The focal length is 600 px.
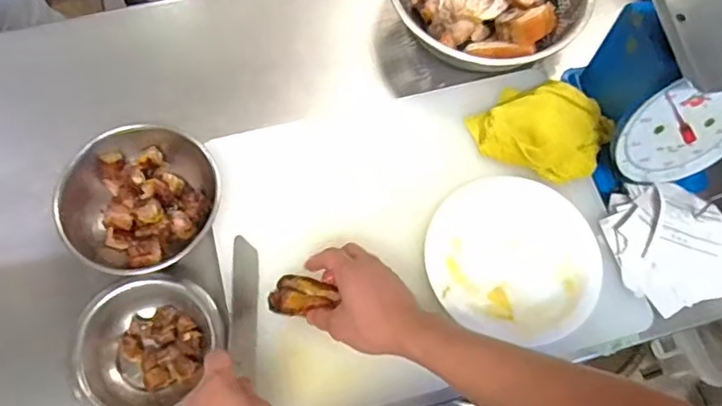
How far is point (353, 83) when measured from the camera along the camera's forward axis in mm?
789

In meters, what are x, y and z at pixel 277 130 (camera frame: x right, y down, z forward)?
(-0.101, -0.088, 0.730)

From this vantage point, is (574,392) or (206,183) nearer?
(574,392)

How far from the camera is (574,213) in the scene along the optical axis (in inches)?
26.70

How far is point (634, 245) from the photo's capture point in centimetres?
65.8

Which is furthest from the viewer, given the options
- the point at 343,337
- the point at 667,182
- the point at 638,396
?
the point at 667,182

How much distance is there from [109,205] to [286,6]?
39.6 centimetres

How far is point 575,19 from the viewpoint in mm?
738

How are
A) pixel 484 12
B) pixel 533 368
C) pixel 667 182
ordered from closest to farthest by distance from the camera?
1. pixel 533 368
2. pixel 667 182
3. pixel 484 12

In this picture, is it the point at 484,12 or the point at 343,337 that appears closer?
the point at 343,337

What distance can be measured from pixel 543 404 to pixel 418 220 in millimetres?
281

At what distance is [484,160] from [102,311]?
1.511 feet

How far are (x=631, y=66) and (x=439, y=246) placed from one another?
11.47 inches

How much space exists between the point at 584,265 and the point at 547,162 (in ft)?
0.408

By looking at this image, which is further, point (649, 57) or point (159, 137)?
point (159, 137)

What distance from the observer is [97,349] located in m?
0.627

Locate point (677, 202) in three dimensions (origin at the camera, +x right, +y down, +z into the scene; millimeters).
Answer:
(350, 0, 664)

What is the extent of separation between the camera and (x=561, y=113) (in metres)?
0.691

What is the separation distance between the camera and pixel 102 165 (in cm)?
68.1

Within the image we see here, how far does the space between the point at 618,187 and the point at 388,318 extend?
350 millimetres

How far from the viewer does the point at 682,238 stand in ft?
2.107

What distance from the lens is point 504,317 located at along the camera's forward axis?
0.638m

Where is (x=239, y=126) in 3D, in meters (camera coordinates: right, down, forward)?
(-0.150, -0.094, 0.741)
